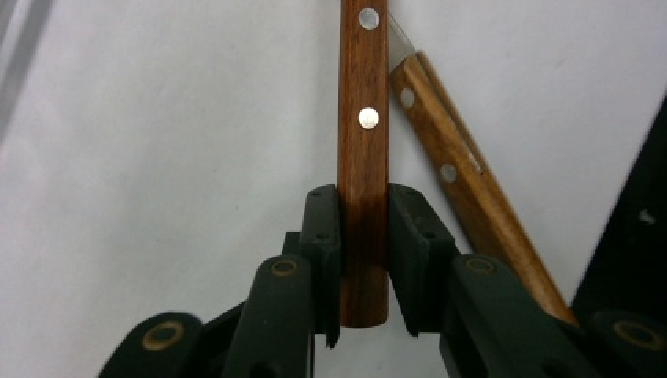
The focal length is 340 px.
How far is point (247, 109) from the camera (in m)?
0.122
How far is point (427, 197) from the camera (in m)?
0.118
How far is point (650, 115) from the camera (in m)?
0.114
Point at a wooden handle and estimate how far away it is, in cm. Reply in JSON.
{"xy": [496, 235], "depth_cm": 10.9}
